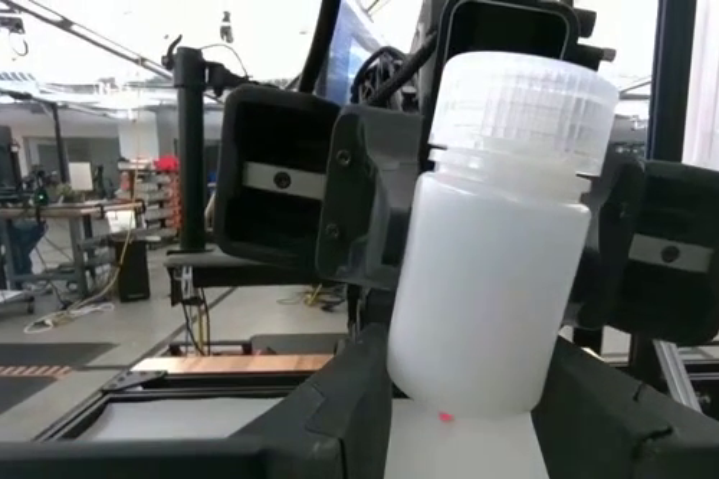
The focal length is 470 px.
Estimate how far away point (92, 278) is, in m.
3.98
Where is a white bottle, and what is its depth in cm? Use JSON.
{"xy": [524, 115], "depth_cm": 7.0}
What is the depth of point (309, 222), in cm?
17.3
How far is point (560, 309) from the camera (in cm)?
8.0
